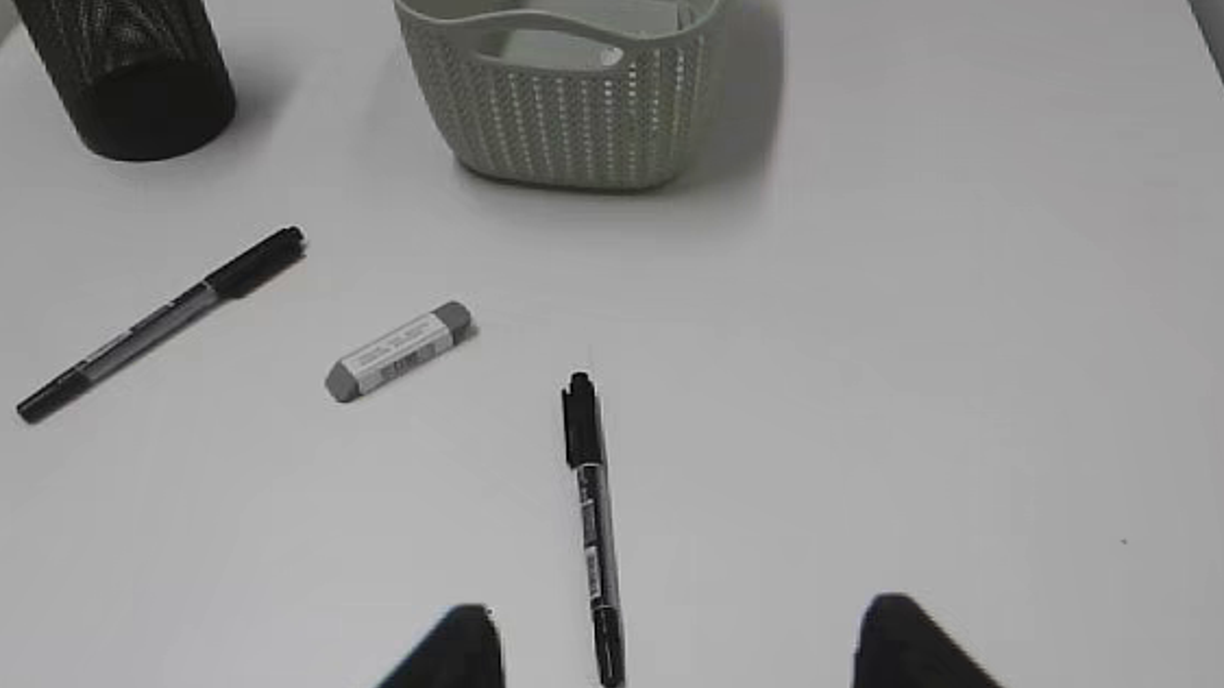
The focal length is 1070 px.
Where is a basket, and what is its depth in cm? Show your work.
Pixel: (547, 92)
Endpoints: (421, 83), (719, 83)
Apparent size = 719 − 421 = 298 px
Physical size ≈ 13.6 cm
Distance from the camera = focal length × physical size ÷ apparent size = 1070 × 13.6 ÷ 298 = 48.8 cm
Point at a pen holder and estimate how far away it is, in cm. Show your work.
Pixel: (127, 44)
Endpoints: (52, 80), (211, 26)
Apparent size = √((211 − 52)² + (80 − 26)²) = 168 px
Physical size ≈ 7.6 cm
Distance from the camera = focal length × physical size ÷ apparent size = 1070 × 7.6 ÷ 168 = 48.4 cm
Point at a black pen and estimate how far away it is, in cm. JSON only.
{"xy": [582, 403], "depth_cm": 43.1}
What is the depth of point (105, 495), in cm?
40.7
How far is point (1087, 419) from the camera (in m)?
0.44
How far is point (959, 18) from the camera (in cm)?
62.9
